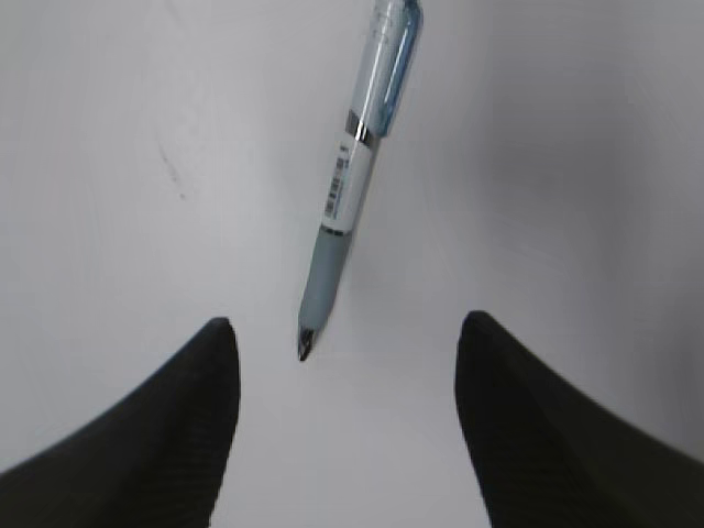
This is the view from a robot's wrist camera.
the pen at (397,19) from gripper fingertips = 10.6 cm.
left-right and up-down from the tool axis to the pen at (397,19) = Right 1.7 cm / up 6.7 cm.
